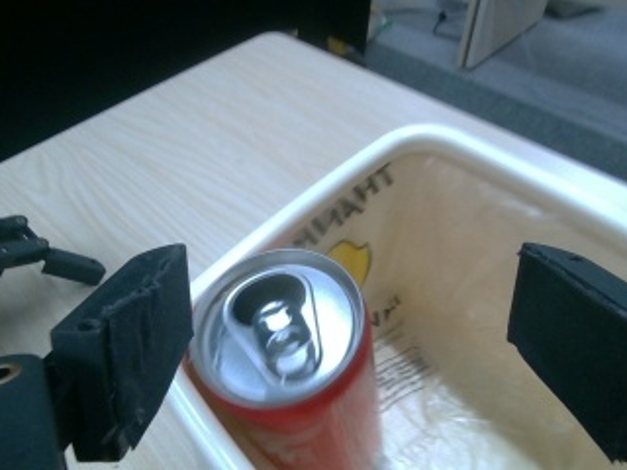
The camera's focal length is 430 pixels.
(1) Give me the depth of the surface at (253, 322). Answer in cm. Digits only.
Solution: 13.7
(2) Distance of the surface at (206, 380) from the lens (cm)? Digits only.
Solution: 12.9
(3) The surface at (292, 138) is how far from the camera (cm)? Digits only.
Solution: 42.9
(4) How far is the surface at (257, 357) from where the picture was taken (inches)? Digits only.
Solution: 5.2
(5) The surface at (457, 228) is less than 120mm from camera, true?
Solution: No.
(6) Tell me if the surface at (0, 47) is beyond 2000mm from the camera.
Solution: No.
